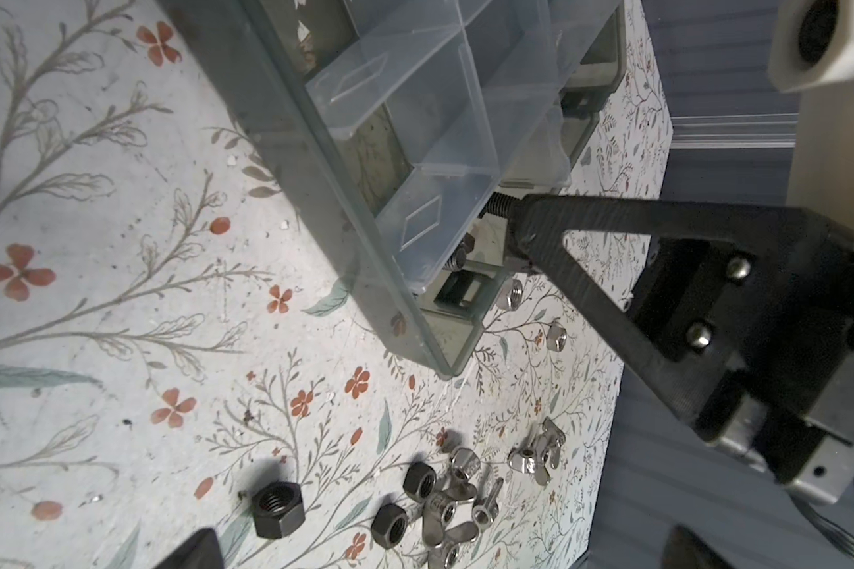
Operator: Which side of the black hex nut at <280, 501>, right or left in the image, would need padding to protect it from a sideways knock against the silver nut at <556, 336>?
Robot: right
Operator: Would denying that the silver nut at <556, 336> is to the right of the black hex nut at <280, 501> be a mistake?
Robot: yes
Operator: In image coordinates where y increases downward, which object has the smaller y value: the silver nut at <556, 336> or the black hex nut at <280, 501>?
Robot: the silver nut
Operator: Would a student be correct in claiming the camera is closer to the black hex nut at <280, 501> than to the silver nut at <556, 336>?
Robot: yes
